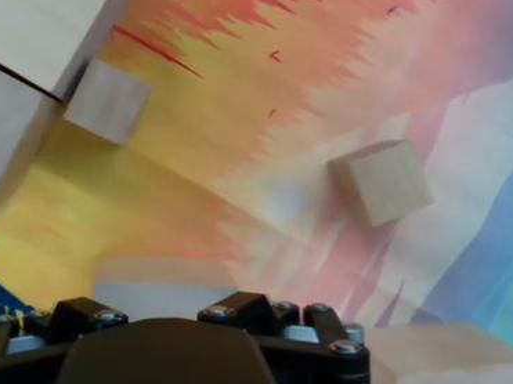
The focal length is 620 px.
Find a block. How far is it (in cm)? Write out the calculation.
Pixel: (378, 176)
Edge pixels: (343, 197), (420, 167)
Apparent size = sqrt((420 - 343)**2 + (197 - 167)**2) = 83 px
True size ~ 3.8 cm
Depth = focal length * true size / apparent size = 620 * 3.8 / 83 = 28.4 cm
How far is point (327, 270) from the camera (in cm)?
30.6
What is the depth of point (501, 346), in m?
0.27
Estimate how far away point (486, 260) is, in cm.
31.0
